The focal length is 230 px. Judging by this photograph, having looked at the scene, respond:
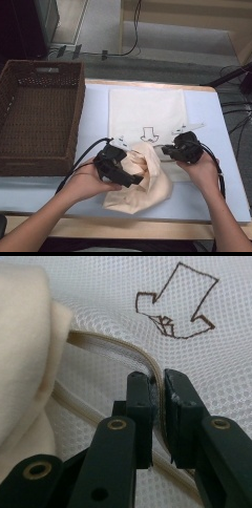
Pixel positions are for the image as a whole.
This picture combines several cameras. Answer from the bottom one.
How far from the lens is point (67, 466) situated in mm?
63

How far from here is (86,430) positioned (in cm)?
12.6

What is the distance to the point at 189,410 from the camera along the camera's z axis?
7.4 cm

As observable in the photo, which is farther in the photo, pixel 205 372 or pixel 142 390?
pixel 205 372

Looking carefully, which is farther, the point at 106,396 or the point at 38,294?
the point at 106,396

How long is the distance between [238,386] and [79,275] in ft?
0.491

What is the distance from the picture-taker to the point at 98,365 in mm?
138

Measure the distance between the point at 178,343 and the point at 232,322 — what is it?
4.2 cm

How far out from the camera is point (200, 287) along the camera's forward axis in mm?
167

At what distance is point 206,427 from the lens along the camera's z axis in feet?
0.222

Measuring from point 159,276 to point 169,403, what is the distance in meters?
0.127

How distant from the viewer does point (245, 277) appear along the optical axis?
0.536 feet

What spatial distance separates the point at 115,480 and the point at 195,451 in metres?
0.036

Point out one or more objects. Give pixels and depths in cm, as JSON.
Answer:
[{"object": "arrow", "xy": [174, 303], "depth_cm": 16.7}]

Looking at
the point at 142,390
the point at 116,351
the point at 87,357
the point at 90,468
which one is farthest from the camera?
the point at 87,357

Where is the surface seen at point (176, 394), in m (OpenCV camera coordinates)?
(0.019, 0.004, 0.083)

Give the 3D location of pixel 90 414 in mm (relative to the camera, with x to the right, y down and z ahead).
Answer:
(-19, 18, 127)

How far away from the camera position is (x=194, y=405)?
2.94 inches
